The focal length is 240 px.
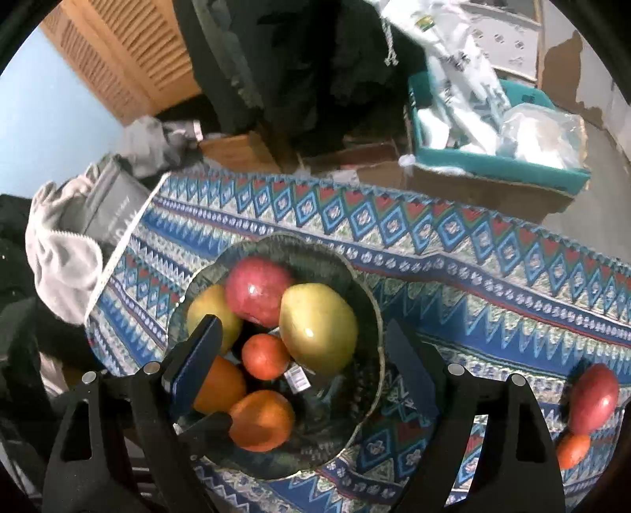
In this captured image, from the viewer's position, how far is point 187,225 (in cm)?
38.5

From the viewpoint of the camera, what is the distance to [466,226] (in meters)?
0.195

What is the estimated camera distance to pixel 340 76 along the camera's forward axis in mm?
402

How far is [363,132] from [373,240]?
0.544 m

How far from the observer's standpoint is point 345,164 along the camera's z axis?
2.142 feet

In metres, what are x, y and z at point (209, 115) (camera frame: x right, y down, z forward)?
(-0.394, -0.573, 0.828)

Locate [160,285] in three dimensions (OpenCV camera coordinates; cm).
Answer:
(-24.3, 5.0, 35.5)

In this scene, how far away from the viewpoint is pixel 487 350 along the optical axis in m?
0.156

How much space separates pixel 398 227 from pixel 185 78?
0.719 meters

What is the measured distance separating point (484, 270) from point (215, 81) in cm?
60.9

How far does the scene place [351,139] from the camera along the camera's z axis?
68.8 cm

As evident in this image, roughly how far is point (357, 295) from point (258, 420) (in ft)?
0.432

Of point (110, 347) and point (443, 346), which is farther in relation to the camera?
point (110, 347)

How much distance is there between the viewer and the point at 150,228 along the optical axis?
1.349 feet

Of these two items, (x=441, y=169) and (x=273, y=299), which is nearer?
(x=273, y=299)

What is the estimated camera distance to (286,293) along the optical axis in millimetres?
201

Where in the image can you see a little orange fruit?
[574,450]

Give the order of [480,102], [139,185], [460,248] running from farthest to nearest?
[139,185] > [480,102] > [460,248]
